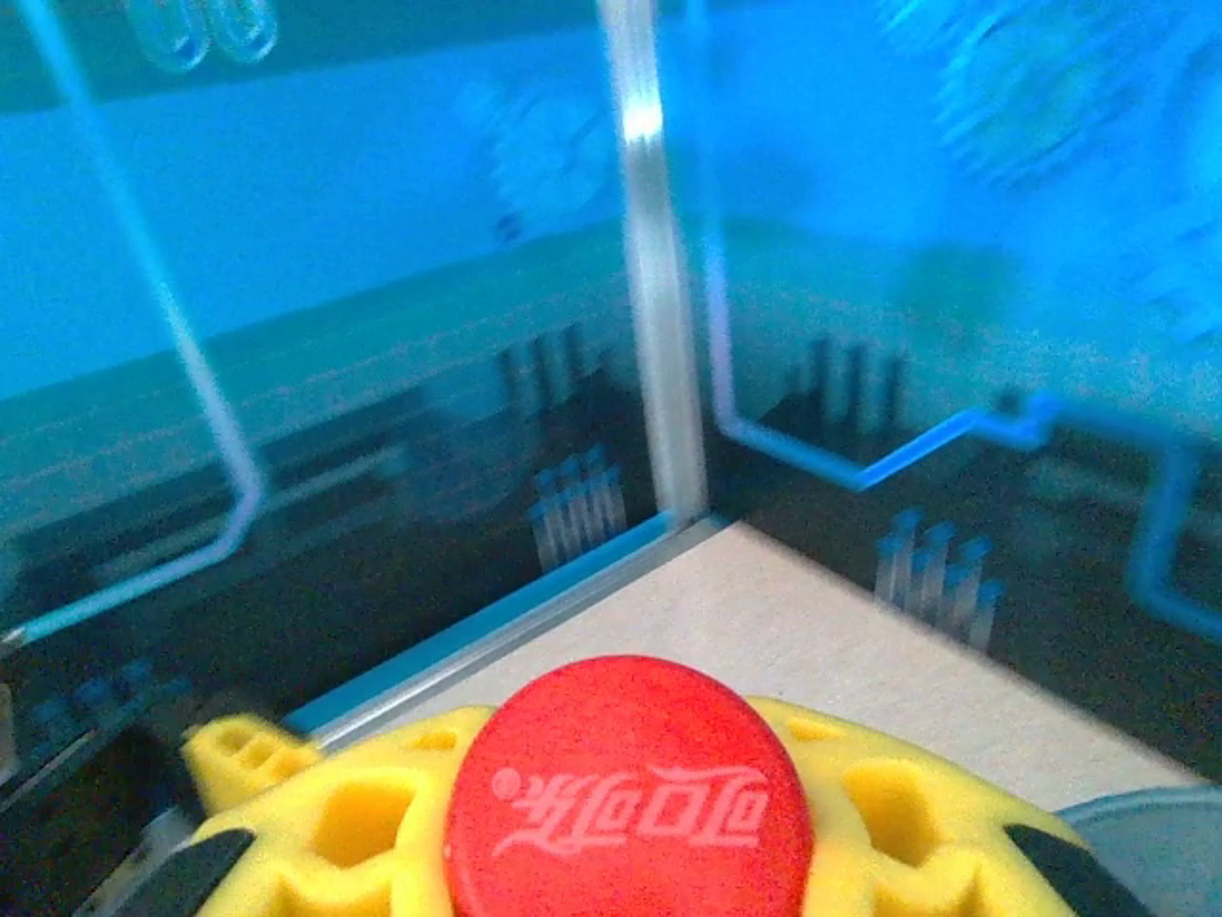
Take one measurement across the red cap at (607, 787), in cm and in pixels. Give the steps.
Actual span: about 3.1 cm
Opposite edges: (455, 787), (800, 787)
Span in the image = 800 - 455 = 345 px
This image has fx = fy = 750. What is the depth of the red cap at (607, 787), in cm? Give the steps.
Distance from the camera = focal length * actual span / span in the image = 750 * 3.1 / 345 = 6.7 cm
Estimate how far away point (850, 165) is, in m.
0.652
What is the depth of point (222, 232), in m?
0.633
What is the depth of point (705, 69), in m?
0.742
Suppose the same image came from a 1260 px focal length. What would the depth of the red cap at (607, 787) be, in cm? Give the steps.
Distance from the camera = focal length * actual span / span in the image = 1260 * 3.1 / 345 = 11.3 cm
